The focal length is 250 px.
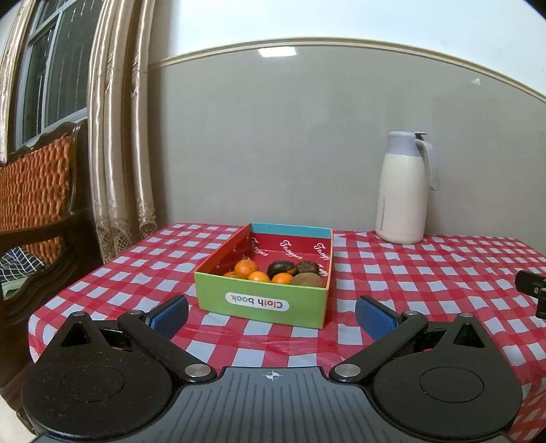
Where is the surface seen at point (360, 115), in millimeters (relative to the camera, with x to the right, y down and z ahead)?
(236, -325, 607)

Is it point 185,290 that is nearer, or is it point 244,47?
point 185,290

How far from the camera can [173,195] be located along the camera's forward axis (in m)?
0.775

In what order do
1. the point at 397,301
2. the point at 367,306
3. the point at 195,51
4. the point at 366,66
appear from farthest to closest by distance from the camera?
the point at 195,51 > the point at 366,66 > the point at 397,301 > the point at 367,306

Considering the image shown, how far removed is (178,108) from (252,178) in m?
0.333

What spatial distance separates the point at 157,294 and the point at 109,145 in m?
0.515

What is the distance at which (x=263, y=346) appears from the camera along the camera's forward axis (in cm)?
26.2

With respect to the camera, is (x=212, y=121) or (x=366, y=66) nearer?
(x=366, y=66)

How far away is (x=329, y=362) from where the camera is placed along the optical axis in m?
0.233

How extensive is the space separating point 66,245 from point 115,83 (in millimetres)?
548

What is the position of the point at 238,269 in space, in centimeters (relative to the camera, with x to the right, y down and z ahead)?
(-5.3, 5.1, 38.1)

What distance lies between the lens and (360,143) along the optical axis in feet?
2.069

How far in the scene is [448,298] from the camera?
1.071ft

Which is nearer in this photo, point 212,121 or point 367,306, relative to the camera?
point 367,306

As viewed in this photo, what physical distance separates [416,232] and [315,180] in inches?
12.05

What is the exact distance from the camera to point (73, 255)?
663mm

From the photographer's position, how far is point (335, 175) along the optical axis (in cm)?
67.0

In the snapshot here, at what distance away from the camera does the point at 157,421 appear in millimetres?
40

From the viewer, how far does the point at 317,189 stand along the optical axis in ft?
2.263

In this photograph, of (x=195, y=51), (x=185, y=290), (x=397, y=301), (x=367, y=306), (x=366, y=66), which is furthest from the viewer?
(x=195, y=51)

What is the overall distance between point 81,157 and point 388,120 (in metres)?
0.968

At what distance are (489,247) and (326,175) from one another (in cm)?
51.2

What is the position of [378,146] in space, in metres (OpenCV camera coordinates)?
(0.288, -0.243, 0.623)
